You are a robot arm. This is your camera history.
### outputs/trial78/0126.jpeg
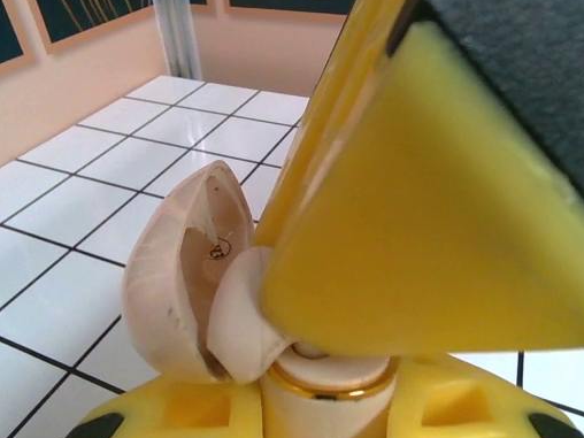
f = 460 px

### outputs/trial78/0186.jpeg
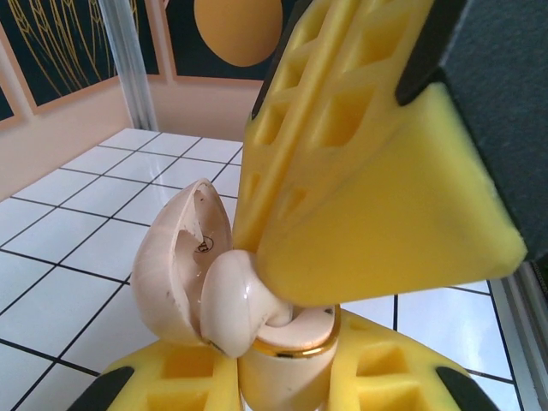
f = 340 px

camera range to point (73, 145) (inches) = 25
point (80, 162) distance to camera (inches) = 25
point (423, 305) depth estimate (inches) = 14
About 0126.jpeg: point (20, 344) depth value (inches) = 14
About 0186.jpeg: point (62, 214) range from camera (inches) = 20
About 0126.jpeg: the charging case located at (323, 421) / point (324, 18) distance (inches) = 27
